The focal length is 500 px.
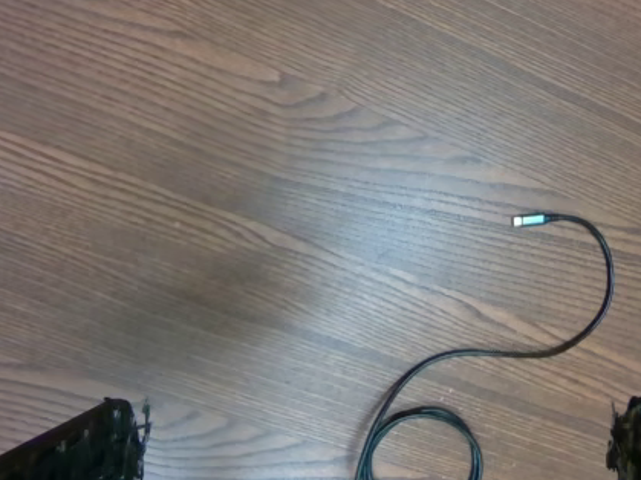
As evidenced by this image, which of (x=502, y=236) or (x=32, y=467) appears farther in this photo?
(x=502, y=236)

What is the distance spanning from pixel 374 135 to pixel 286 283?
5.75 inches

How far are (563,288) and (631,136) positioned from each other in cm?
16.0

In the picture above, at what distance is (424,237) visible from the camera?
430mm

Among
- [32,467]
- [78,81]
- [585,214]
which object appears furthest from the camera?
[585,214]

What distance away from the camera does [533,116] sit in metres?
0.436

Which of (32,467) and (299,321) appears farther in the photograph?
(299,321)

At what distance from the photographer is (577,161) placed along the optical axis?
1.440ft

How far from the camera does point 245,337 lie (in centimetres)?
42.1

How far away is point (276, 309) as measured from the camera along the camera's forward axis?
1.386ft

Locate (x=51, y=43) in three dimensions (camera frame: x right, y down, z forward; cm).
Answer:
(-20.3, -15.0, 41.0)

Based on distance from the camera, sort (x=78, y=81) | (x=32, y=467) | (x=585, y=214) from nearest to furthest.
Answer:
1. (x=32, y=467)
2. (x=78, y=81)
3. (x=585, y=214)

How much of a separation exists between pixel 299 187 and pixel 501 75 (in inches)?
8.16

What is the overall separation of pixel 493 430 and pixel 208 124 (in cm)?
36.5

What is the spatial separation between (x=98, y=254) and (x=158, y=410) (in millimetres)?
134

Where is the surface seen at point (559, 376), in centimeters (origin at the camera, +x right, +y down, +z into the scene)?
(22.4, 12.9, 44.0)

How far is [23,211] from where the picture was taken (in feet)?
1.345

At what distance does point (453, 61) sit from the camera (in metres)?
0.430

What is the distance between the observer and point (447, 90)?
0.430 meters

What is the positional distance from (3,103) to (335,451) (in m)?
0.381

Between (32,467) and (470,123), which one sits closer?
(32,467)

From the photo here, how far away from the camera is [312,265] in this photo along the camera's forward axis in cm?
42.4

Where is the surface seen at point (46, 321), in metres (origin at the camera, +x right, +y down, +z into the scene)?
(-0.210, 0.064, 0.412)
